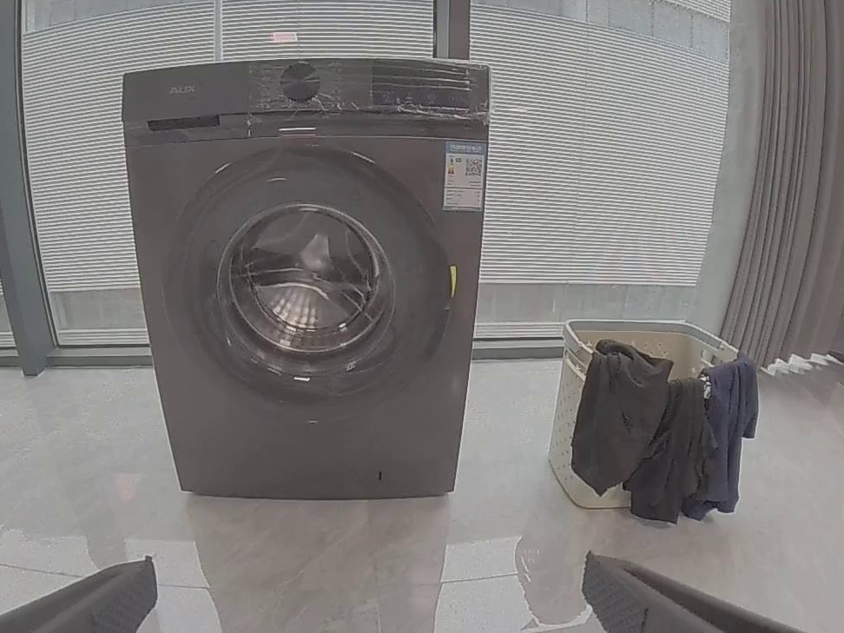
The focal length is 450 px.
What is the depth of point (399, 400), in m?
0.831
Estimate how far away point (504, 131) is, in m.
1.383
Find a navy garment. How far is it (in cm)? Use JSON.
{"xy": [734, 383], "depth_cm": 72.8}
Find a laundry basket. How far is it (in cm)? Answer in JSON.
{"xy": [682, 341], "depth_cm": 95.9}
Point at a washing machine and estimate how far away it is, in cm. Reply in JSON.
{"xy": [305, 202], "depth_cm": 69.5}
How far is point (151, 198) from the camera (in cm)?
68.0
